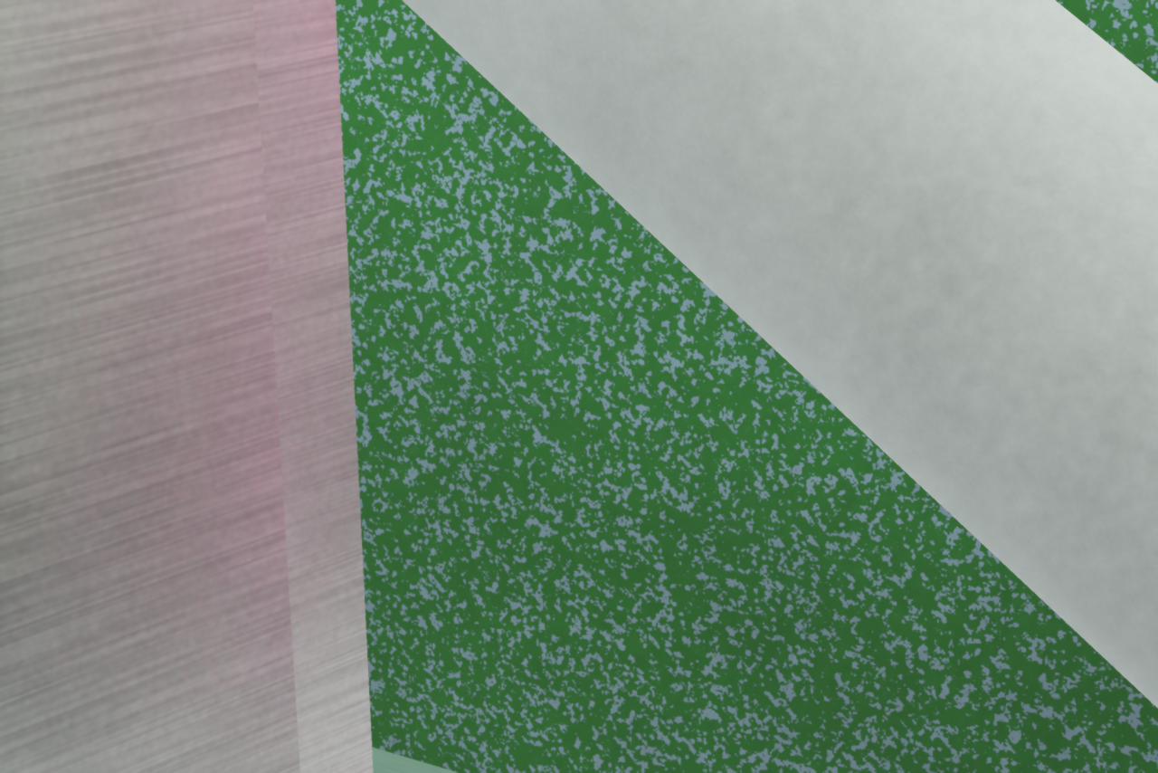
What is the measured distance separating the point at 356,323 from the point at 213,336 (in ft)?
1.748

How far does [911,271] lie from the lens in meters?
0.315

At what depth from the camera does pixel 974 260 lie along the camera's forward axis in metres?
0.310

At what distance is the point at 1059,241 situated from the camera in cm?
30.8

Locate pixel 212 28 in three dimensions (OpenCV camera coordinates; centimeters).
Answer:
(-3.3, -3.3, 22.0)

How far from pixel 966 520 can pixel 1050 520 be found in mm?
21

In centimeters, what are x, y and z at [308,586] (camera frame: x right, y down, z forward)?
(-2.9, 2.2, 26.1)

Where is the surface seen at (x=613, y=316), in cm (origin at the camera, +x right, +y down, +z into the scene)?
(1.0, -2.1, 70.9)

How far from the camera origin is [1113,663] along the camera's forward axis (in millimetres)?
323

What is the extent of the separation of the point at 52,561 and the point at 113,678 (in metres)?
0.015

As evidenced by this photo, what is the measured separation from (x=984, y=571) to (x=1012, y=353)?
14.71 inches

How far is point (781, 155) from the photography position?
0.324 m

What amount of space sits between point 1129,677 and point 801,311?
2.59 inches

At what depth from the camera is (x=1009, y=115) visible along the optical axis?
0.315 meters

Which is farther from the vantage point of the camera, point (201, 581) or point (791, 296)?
point (791, 296)

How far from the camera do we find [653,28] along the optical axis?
333mm

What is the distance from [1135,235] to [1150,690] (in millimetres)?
61

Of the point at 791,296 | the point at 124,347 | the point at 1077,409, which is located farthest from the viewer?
the point at 791,296

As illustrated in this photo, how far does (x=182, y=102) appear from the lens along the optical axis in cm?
21.9

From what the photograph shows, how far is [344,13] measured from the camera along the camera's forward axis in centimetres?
72.4

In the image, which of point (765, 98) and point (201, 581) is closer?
point (201, 581)

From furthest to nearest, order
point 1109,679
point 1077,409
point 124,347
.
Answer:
point 1109,679
point 1077,409
point 124,347

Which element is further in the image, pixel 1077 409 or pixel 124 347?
pixel 1077 409
